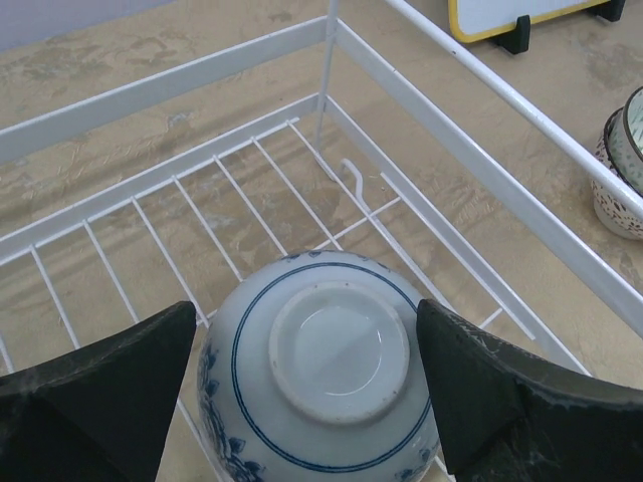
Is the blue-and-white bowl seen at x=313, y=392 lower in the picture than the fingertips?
yes

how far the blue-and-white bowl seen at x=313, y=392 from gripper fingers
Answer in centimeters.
roughly 3.4 cm

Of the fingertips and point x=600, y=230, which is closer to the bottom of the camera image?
the fingertips

